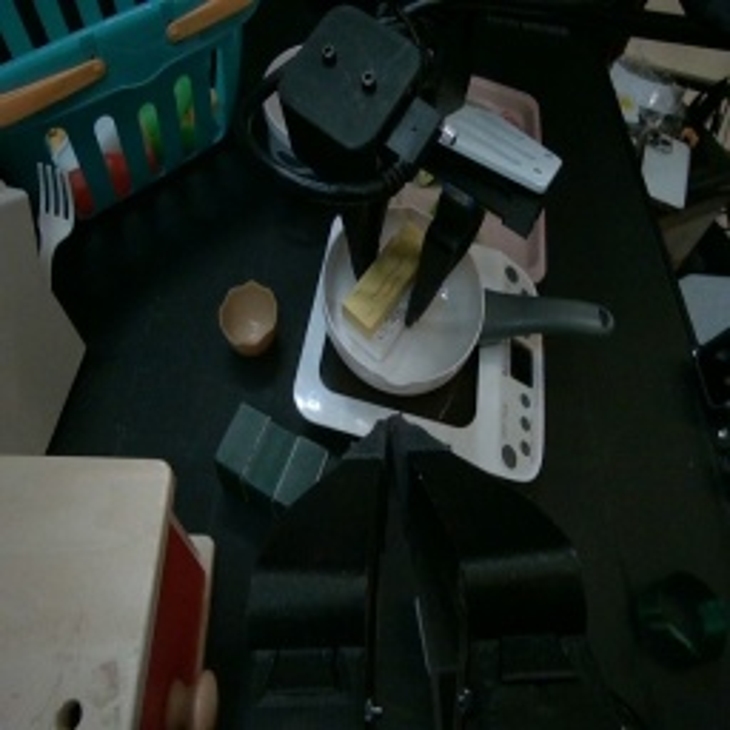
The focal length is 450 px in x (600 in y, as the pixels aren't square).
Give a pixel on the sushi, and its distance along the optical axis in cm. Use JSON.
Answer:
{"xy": [380, 286], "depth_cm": 32.7}

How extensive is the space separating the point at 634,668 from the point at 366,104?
32.4 cm

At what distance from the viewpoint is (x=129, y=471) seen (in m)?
0.203

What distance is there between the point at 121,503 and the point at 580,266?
0.423m

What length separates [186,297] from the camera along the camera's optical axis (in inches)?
14.93

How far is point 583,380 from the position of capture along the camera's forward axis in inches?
15.37

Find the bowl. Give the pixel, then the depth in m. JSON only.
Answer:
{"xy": [249, 320], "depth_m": 0.366}

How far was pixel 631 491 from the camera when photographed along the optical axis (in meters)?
0.355

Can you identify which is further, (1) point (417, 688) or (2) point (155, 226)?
(2) point (155, 226)

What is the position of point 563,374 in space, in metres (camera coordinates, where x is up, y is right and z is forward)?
(-0.004, 0.172, 0.391)

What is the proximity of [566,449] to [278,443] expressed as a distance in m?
0.232

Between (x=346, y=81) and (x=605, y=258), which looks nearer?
(x=346, y=81)

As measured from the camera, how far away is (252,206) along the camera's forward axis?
1.392 feet

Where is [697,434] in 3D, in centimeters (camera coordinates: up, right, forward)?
(-4.3, 28.6, 38.3)

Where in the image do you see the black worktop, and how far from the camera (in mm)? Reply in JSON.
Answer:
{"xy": [144, 357], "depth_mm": 354}

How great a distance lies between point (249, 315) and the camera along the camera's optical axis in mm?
365

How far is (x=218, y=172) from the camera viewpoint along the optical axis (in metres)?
0.434

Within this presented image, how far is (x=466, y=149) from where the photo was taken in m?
0.231

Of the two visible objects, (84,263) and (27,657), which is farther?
(84,263)

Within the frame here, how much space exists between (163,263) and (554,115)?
1.489ft
